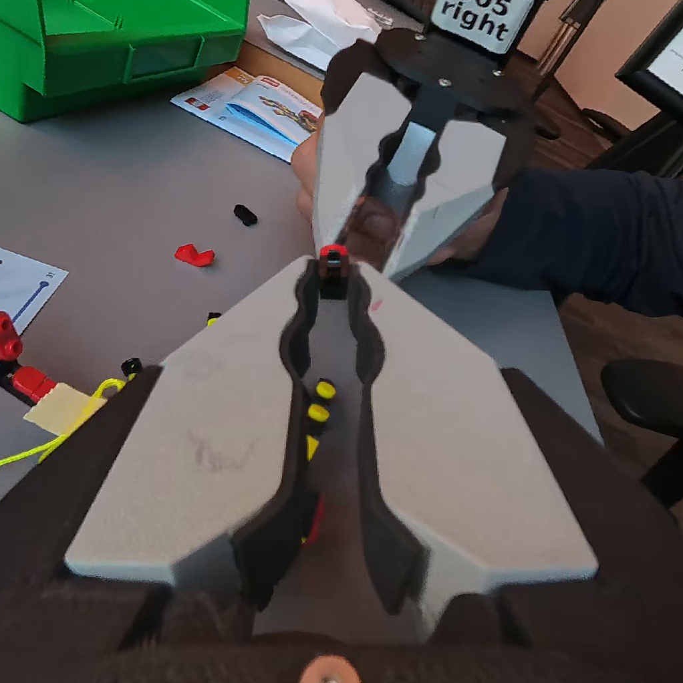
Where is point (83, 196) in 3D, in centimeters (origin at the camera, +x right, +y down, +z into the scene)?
(-13.0, -7.4, 26.7)

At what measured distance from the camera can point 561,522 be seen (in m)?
0.07

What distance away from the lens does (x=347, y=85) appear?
0.21m

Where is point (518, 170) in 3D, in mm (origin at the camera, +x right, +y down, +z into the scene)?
(68, -66, 204)

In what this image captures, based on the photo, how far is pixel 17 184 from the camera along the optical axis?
0.25 m

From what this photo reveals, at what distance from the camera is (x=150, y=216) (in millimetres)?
280

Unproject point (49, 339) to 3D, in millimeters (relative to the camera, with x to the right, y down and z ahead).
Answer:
(-110, -1, 202)

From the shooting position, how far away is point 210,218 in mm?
302

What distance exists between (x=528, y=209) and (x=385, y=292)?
0.952 ft

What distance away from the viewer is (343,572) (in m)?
0.19

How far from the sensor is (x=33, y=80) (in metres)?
0.26

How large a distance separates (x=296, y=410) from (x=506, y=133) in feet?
0.59

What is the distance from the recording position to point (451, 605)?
61 millimetres

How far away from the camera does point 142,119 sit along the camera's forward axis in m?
0.35
